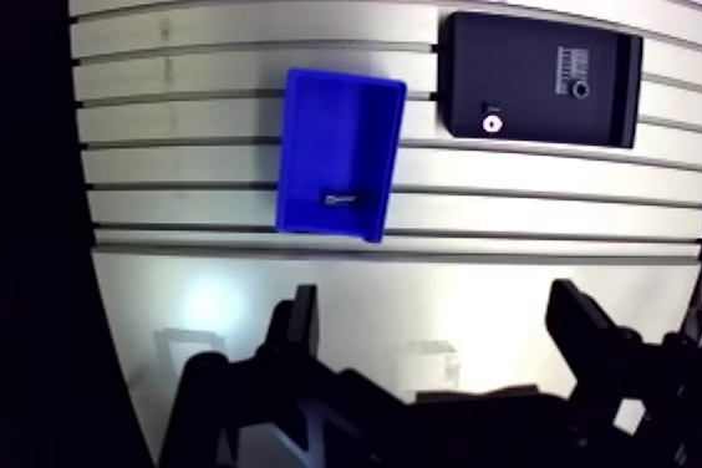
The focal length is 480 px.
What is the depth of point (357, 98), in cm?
46.3
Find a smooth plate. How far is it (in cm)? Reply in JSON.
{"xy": [448, 293], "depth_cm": 54.3}
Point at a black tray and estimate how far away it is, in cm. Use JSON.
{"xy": [517, 55], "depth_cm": 43.7}
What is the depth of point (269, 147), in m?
0.49
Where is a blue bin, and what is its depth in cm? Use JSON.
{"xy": [330, 130], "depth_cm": 47.6}
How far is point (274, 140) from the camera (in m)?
0.49
